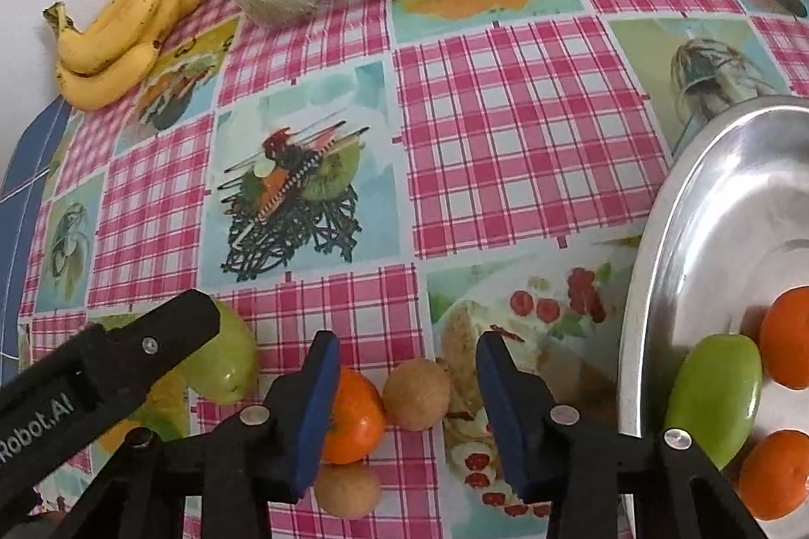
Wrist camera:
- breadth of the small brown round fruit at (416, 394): 25mm
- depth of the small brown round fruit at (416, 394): 129mm
